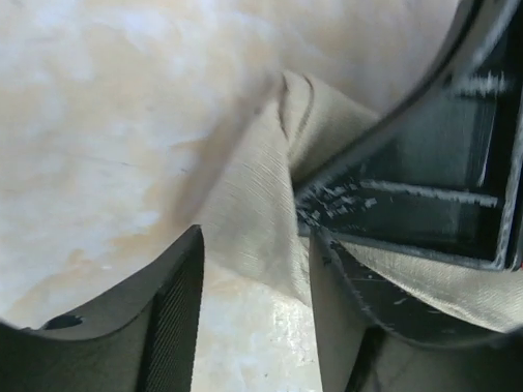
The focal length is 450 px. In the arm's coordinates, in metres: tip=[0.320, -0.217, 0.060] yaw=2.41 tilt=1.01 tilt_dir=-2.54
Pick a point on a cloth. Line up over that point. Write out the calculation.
Cloth: at (309, 120)
Where the gripper would land: (229, 235)
Error right in the picture ≈ 0.032 m
Error up in the picture ≈ 0.047 m
Picture right, in the arm's axes = (cos(yaw), sin(yaw)) = (cos(2.41), sin(2.41)) = (-0.744, 0.668)
Picture up, in the arm's axes = (-sin(yaw), cos(yaw)) = (-0.668, -0.744)
Move = error right * picture right + error up * picture up = 0.032 * (-0.744, 0.668) + 0.047 * (-0.668, -0.744) = (-0.055, -0.014) m
Goal = tip + move = (0.320, -0.217) + (-0.055, -0.014) = (0.265, -0.231) m
Distance to move = sqrt((-0.055)^2 + (-0.014)^2) = 0.057 m
Already lined up (within 0.02 m)? 0.057 >= 0.02, so no
